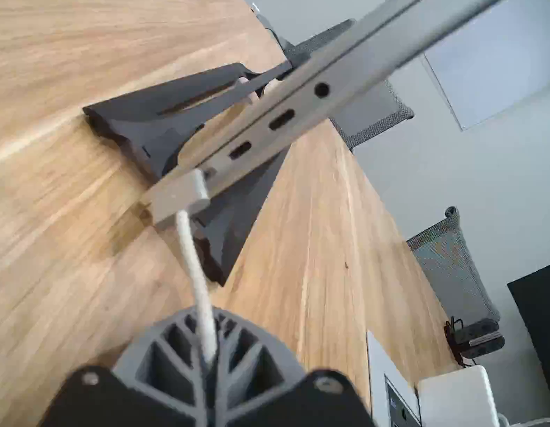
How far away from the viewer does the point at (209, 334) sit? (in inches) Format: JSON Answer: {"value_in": 3.6}
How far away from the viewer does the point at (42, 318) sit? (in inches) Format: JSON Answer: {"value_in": 3.2}
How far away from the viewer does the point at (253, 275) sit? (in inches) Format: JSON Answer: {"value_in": 7.4}
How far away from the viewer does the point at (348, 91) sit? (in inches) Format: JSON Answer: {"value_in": 3.4}
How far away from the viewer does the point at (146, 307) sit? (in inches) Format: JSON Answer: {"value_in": 4.5}
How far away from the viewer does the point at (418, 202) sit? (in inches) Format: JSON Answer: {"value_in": 100.6}
